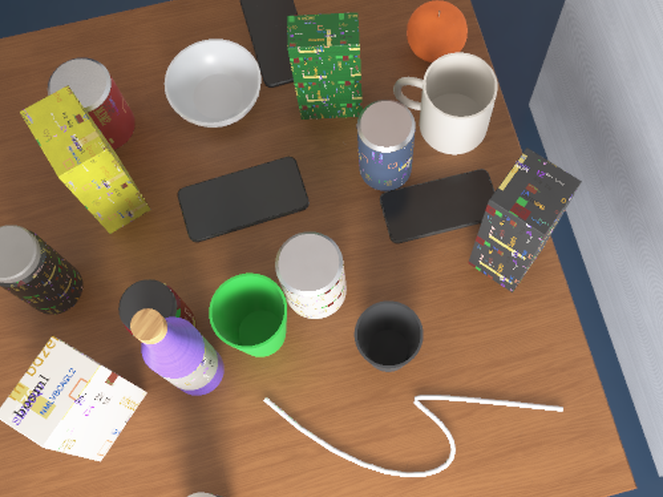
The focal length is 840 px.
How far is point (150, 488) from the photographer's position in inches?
37.78

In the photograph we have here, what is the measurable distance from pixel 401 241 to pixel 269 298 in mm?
180

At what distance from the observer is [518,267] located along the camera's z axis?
925 millimetres

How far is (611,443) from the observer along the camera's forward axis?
3.102 feet

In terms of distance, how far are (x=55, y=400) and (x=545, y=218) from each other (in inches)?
19.85

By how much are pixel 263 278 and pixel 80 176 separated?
0.221 m

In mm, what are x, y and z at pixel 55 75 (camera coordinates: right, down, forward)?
(-321, -202, 1008)

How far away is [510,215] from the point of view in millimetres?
823

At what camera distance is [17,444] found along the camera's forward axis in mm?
984

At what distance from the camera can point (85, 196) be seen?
0.953 m

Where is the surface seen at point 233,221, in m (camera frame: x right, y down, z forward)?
(-0.120, -0.033, 1.048)

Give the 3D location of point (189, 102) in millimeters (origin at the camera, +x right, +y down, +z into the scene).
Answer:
(-182, -187, 1102)

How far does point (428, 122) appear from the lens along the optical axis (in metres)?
1.028

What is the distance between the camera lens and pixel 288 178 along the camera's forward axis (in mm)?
1062

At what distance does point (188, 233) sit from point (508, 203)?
0.416 m

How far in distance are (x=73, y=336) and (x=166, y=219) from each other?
7.02 inches

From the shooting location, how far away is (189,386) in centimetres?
92.7
